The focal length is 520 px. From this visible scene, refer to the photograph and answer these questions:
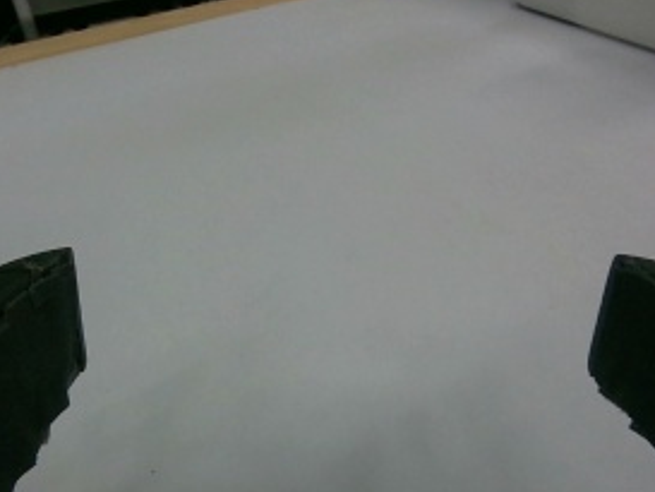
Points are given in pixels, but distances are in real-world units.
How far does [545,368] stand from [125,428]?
0.463 feet

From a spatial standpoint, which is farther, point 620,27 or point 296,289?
point 620,27

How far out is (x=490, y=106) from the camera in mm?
325

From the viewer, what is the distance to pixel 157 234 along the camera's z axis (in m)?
0.225

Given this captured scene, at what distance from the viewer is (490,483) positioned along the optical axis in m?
0.153

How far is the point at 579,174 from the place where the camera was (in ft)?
0.901

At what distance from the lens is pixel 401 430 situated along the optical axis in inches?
6.44

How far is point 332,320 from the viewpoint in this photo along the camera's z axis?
195 mm

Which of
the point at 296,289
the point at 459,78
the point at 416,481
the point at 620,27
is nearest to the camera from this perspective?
the point at 416,481

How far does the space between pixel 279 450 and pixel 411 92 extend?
24.8cm

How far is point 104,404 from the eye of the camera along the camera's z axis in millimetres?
163

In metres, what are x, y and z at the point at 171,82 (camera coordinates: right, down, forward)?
(-0.103, -0.107, 0.336)

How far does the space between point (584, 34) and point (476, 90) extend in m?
0.142

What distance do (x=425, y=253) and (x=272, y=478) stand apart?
0.376ft

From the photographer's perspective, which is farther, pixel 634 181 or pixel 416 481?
pixel 634 181

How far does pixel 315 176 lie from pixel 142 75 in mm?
164

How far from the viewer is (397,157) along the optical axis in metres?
0.279

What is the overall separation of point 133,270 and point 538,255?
0.557ft

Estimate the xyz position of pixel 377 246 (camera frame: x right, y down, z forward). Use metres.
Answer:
(0.021, 0.000, 0.227)

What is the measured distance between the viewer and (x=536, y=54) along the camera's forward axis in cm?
38.7

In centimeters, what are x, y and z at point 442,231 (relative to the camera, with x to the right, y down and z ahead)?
(5.0, -0.6, 23.6)

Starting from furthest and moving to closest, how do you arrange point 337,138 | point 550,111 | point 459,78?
point 459,78 > point 550,111 > point 337,138

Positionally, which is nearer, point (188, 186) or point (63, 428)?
point (63, 428)
